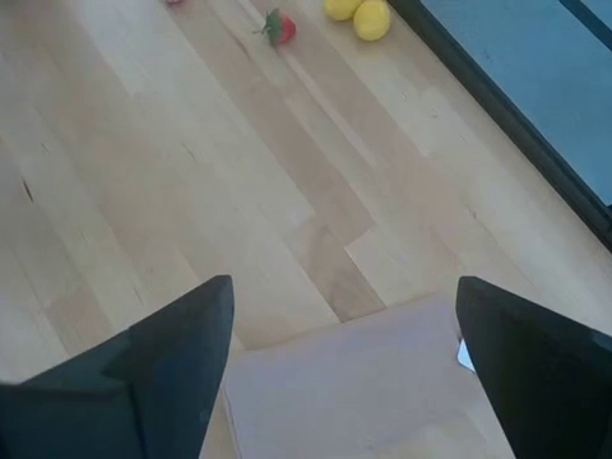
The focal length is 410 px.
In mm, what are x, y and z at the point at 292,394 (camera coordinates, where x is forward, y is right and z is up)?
(386, -12, -154)

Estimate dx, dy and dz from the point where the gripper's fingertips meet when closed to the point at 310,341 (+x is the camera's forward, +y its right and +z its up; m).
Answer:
(0.298, -0.009, -0.091)

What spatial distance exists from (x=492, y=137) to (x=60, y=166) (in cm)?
49.1

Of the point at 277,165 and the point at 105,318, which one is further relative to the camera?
the point at 277,165

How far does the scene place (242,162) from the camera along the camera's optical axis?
1.518 feet

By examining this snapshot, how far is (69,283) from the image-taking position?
0.422 metres

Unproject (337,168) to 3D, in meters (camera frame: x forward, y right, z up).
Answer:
(0.463, 0.035, 0.068)

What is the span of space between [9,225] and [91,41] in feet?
0.778

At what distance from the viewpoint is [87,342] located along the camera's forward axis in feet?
1.336

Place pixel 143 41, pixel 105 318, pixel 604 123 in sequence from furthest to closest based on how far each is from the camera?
1. pixel 604 123
2. pixel 143 41
3. pixel 105 318

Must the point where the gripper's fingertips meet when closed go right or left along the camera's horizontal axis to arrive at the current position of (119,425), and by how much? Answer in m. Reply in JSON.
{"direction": "left", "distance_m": 0.038}

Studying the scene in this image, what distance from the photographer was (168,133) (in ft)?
1.541

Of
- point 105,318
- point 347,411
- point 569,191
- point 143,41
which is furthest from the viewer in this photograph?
point 143,41

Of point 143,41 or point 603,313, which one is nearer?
point 603,313

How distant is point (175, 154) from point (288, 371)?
0.263m

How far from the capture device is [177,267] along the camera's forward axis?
0.429 m

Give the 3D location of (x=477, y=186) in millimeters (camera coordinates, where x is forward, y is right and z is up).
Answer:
(461, 194, 48)

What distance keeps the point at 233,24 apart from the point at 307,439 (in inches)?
18.67

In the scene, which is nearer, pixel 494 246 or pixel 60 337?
pixel 60 337

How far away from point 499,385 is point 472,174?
1.371ft

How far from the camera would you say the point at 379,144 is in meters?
0.473

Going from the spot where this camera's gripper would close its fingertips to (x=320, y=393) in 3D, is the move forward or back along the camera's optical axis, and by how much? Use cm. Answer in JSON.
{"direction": "forward", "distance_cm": 27.8}

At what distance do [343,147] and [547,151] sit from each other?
0.755 feet

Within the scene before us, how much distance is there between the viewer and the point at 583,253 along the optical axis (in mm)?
440

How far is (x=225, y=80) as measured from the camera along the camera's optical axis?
1.607 feet

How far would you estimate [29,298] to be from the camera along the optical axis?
1.367 feet

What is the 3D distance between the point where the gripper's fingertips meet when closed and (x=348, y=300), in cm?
32.1
